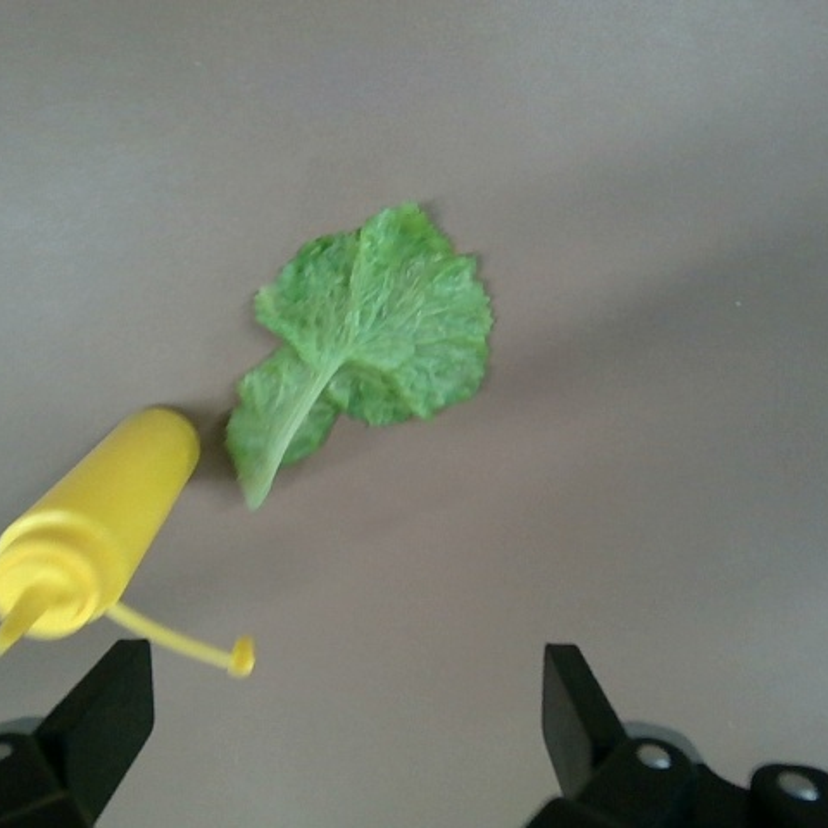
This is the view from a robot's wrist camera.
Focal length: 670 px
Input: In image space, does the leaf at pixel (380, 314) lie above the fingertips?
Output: yes
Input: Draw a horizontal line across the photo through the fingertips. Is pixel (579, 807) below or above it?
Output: below
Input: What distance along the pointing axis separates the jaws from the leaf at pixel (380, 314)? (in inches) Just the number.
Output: 7.5
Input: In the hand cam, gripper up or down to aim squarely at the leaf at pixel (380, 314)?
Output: up
